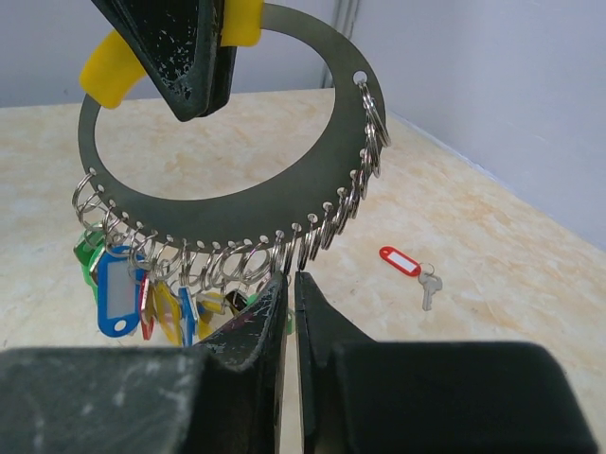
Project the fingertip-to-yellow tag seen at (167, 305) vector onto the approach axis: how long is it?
8 millimeters
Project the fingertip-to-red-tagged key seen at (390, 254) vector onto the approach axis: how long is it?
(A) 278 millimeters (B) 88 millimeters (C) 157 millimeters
C
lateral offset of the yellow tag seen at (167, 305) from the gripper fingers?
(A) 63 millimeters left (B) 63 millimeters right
A
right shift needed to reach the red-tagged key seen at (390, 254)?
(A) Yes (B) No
A
